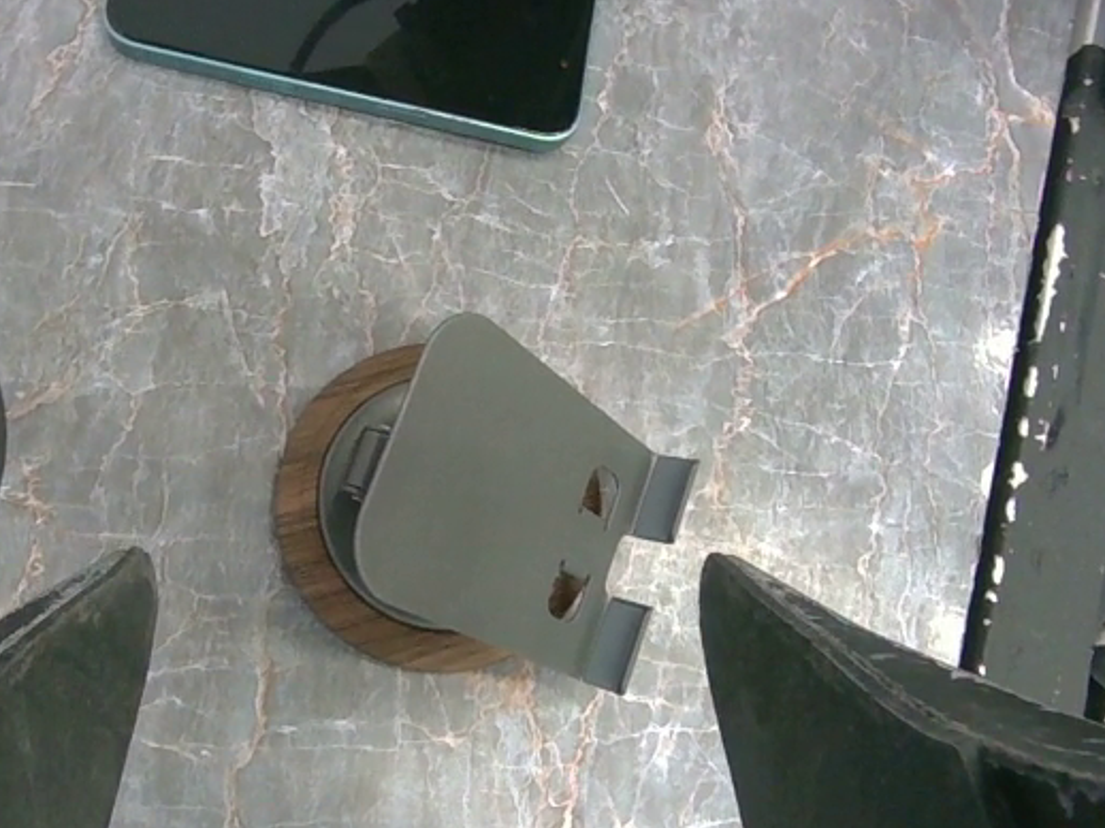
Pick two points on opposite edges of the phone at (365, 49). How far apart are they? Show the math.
True span ≈ 14.3 cm
Edges: (120, 49), (587, 49)
Apparent span = 587 - 120 = 467 px
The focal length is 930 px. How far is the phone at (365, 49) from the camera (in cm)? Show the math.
Depth = focal length · true span / apparent span = 930 · 14.3 / 467 = 28.5 cm
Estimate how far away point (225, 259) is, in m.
0.269
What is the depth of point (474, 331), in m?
0.207
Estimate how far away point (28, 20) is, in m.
0.272
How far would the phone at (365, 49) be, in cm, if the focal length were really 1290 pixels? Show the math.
Depth = focal length · true span / apparent span = 1290 · 14.3 / 467 = 39.5 cm
